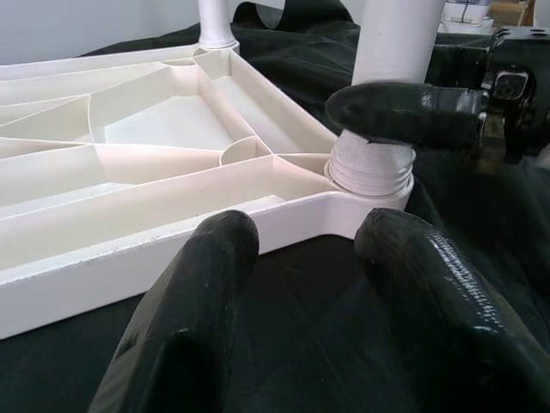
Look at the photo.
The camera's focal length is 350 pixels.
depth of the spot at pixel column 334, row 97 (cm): 8.5
